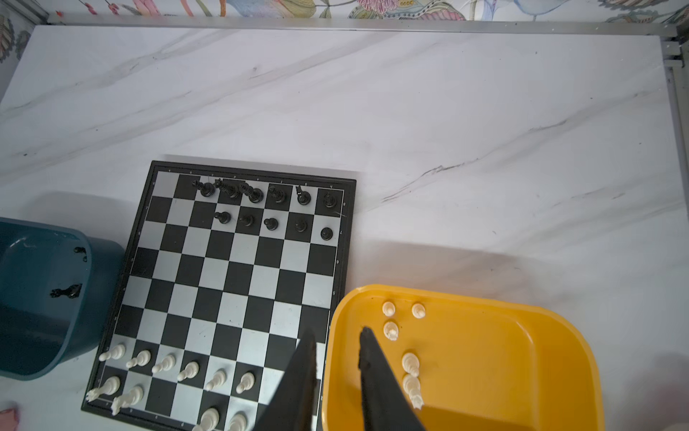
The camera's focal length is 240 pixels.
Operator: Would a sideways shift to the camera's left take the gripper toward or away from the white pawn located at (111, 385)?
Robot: toward
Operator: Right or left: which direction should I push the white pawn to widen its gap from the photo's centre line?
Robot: left
